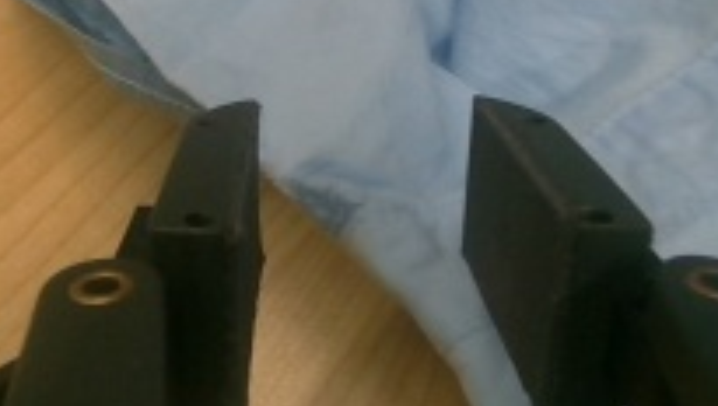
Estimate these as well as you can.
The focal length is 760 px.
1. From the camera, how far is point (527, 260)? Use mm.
85 millimeters
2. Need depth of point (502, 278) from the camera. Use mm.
92 millimeters
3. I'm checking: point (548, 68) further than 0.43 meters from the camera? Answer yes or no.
No
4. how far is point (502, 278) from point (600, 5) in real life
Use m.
0.125 meters
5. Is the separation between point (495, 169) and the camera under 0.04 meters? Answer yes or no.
No
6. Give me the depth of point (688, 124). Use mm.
178 millimeters
